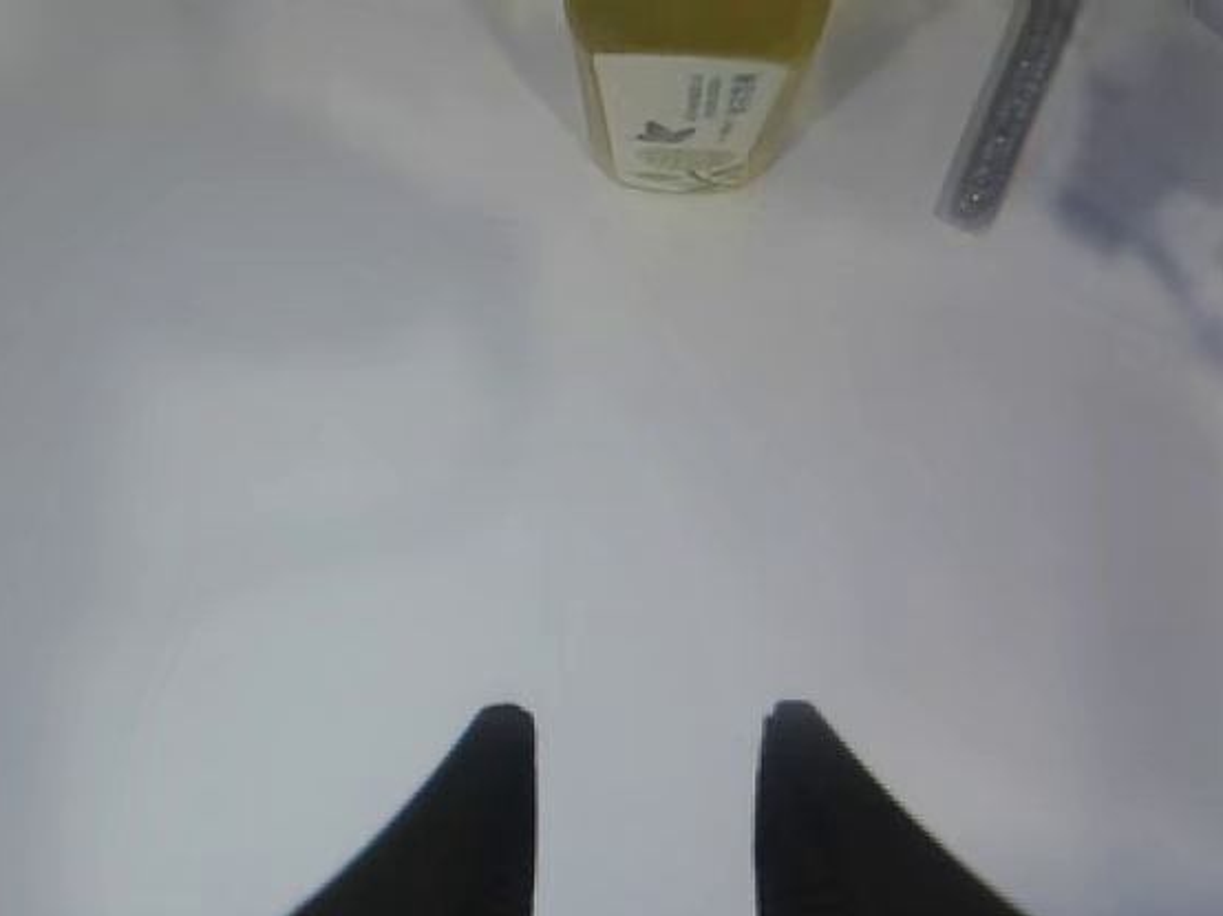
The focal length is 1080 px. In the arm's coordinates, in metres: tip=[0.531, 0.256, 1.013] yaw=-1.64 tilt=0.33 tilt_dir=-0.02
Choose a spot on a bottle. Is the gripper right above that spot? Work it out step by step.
Bottle: pixel (692, 82)
Spot straight below the gripper: (645, 559)
Gap right in the picture ≈ 0.010 m
Gap up in the picture ≈ 0.121 m
Picture right, in the arm's axes = (cos(yaw), sin(yaw)) = (cos(-1.64), sin(-1.64)) = (-0.069, -0.998)
Picture up, in the arm's axes = (-sin(yaw), cos(yaw)) = (0.998, -0.069)
Move = gap right × picture right + gap up × picture up = 0.010 × (-0.069, -0.998) + 0.121 × (0.998, -0.069) = (0.120, -0.018) m
New position = tip + move = (0.531, 0.256) + (0.120, -0.018) = (0.651, 0.238) m
Distance to move = √(0.120² + (-0.018)²) = 0.121 m
Lined up (within 0.02 m)? 0.121 ≥ 0.02, so no
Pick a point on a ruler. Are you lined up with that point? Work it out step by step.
Ruler: pixel (1009, 104)
Spot straight below the gripper: (645, 559)
Gap right in the picture ≈ 0.116 m
Gap up in the picture ≈ 0.149 m
Picture right, in the arm's axes = (cos(yaw), sin(yaw)) = (cos(-1.64), sin(-1.64)) = (-0.069, -0.998)
Picture up, in the arm's axes = (-sin(yaw), cos(yaw)) = (0.998, -0.069)
Move = gap right × picture right + gap up × picture up = 0.116 × (-0.069, -0.998) + 0.149 × (0.998, -0.069) = (0.141, -0.126) m
New position = tip + move = (0.531, 0.256) + (0.141, -0.126) = (0.672, 0.130) m
Distance to move = √(0.141² + (-0.126)²) = 0.189 m
Lined up (within 0.02 m)? 0.189 ≥ 0.02, so no
